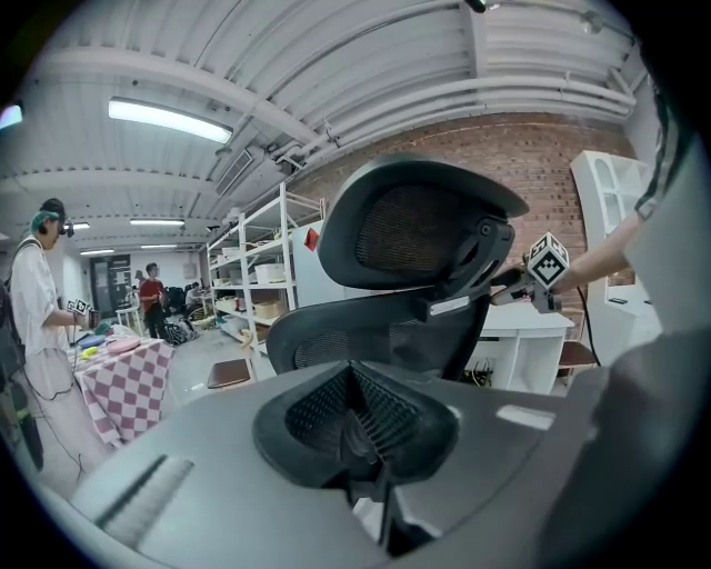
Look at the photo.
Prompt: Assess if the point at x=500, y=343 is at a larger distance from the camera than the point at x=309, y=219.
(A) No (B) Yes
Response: A

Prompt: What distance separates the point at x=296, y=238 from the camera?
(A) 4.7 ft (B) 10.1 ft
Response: A

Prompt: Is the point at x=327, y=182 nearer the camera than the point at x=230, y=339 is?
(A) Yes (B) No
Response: A

